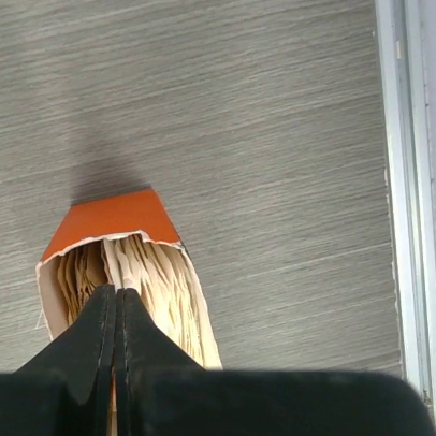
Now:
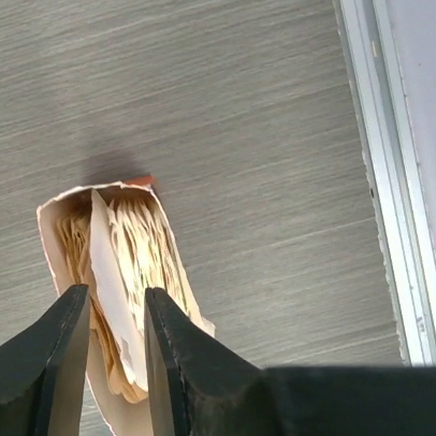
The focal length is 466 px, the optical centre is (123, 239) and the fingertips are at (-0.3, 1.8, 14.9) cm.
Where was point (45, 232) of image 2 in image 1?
[44, 286]
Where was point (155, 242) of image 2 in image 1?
[176, 301]
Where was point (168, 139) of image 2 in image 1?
[173, 146]
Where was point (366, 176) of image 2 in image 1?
[386, 197]
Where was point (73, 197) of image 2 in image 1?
[80, 247]
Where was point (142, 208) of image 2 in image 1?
[161, 259]
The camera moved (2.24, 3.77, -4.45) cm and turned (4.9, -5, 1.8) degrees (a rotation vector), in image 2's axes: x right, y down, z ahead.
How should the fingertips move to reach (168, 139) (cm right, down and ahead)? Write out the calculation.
Same point in image 1: (173, 146)
Lens distortion: small
Corrected for the turn = (173, 146) rotated by (-4.9, 5, -1.8) degrees = (211, 184)
Parallax in y = 184 - 139 = 45 px
Pixels from centre = 184 - 239 = -55 px
Depth = (focal length · move down - pixels from centre · move ahead) / parallax = (466 · 3.77 - (-55) · (-4.45)) / 45 = (1756.82 - 244.75) / 45 = 1512.07 / 45 = 33.6 cm
Right of the camera = (x - centre x) · depth / focal length = (168 - 123) · 33.6 / 466 = 3.2 cm
Down from the camera = (y - centre y) · depth / focal length = (139 - 239) · 33.6 / 466 = -7.2 cm
Offset = (right, down, depth) - fingertips = (3.2, -7.2, 33.6) - (-0.3, 1.8, 14.9) = (3.5, -9.0, 18.7) cm
Between the fingers? no
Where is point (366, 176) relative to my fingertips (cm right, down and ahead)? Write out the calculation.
Same point in image 1: (386, 197)
Lens distortion: small
Corrected for the turn = (386, 197) rotated by (-4.9, 5, -1.8) degrees = (440, 226)
Parallax in x = 440 - 366 = 74 px
Pixels from centre = 440 - 123 = 317 px
Depth = (focal length · move right - pixels from centre · move ahead) / parallax = (466 · 2.24 - 317 · (-4.45)) / 74 = (1043.84 - (-1410.65)) / 74 = 2454.49 / 74 = 33.2 cm
Right of the camera = (x - centre x) · depth / focal length = (366 - 123) · 33.2 / 466 = 17.3 cm
Down from the camera = (y - centre y) · depth / focal length = (176 - 239) · 33.2 / 466 = -4.5 cm
Offset = (right, down, depth) - fingertips = (17.3, -4.5, 33.2) - (-0.3, 1.8, 14.9) = (17.6, -6.3, 18.3) cm
Between the fingers? no
